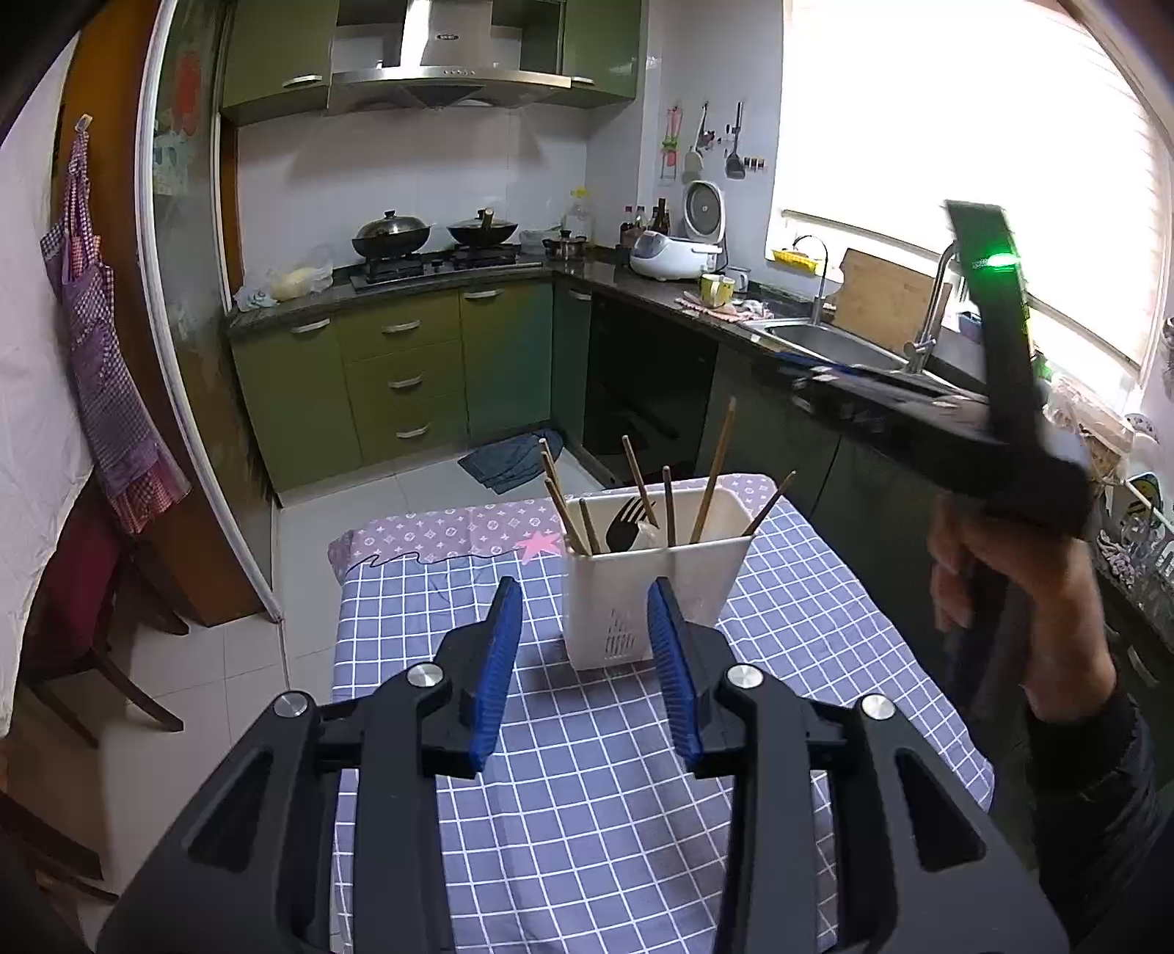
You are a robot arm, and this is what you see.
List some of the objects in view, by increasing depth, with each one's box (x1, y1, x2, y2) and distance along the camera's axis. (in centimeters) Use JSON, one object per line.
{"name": "white utensil holder", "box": [563, 485, 753, 671], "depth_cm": 32.3}
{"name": "black fork", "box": [605, 496, 649, 553], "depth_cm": 36.7}
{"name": "wooden cutting board", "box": [834, 248, 933, 354], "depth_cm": 108.9}
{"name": "yellow mug", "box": [700, 274, 735, 308], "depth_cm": 115.9}
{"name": "black wok", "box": [352, 211, 430, 260], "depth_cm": 142.7}
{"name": "white rice cooker", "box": [630, 231, 722, 281], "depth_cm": 147.9}
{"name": "black gas stove", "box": [350, 244, 542, 294], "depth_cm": 151.3}
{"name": "black wok", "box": [448, 209, 518, 247], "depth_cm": 160.1}

